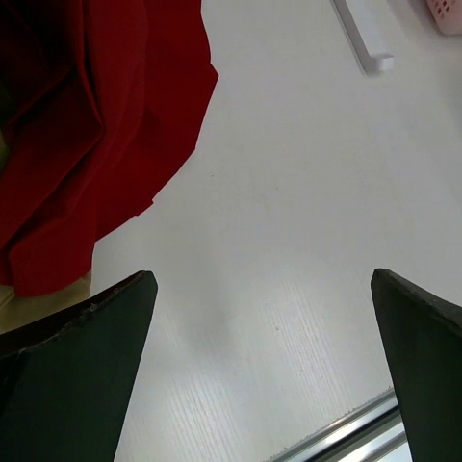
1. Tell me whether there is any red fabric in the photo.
Yes, there is red fabric at the upper left.
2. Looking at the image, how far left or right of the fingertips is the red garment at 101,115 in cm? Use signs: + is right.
-9
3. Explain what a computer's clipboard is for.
It temporarily holds copied or cut data so that it can be pasted elsewhere.
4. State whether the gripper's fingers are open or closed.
Open
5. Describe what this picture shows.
A pale, smooth surface is seen between two dark gripper fingers, with bunched red cloth at the upper left, a white bar and part of a pink object with holes at the top right, and metallic rails at the lower right.
